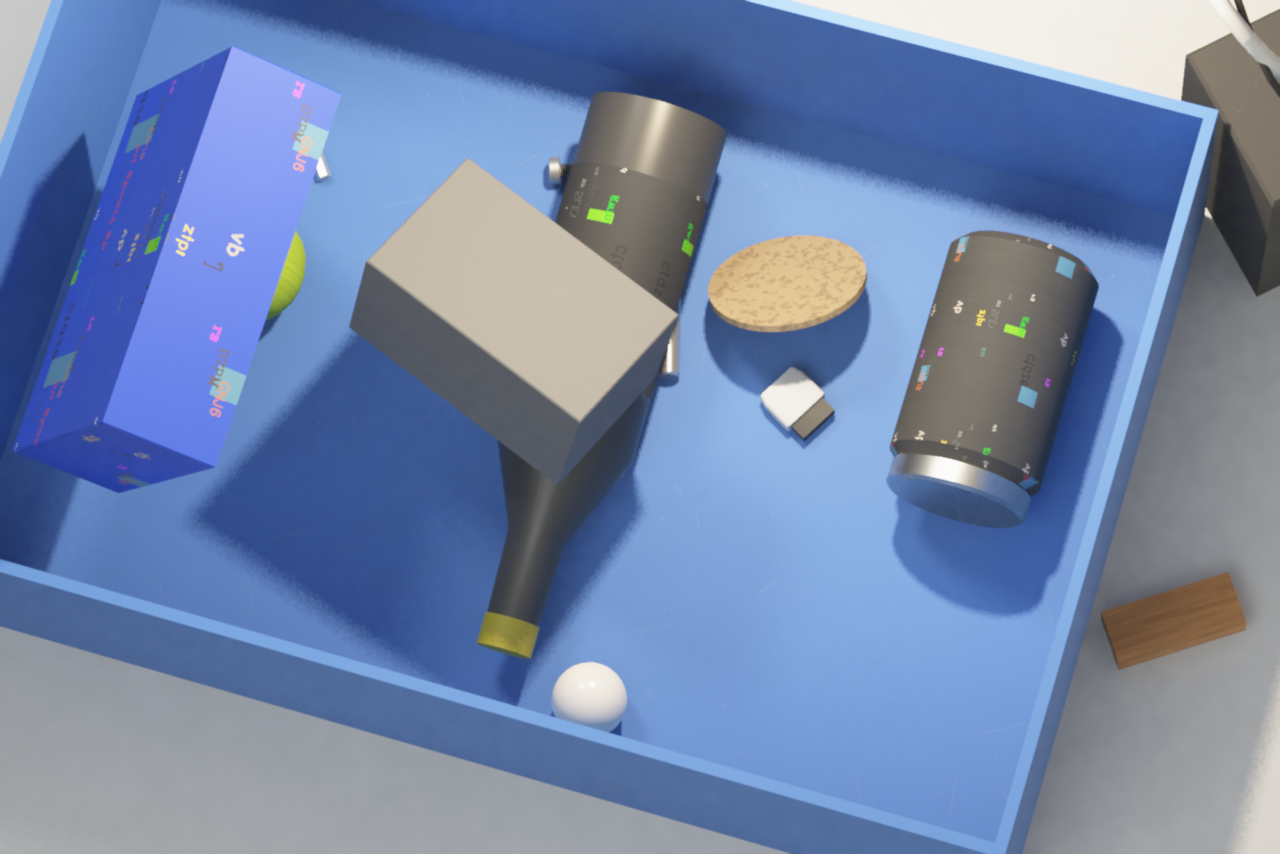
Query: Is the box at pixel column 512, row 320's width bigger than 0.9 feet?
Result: No.
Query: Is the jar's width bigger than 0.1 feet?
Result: Yes.
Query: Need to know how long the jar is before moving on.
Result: About 0.5 feet.
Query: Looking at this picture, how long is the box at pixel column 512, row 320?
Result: About 0.5 feet.
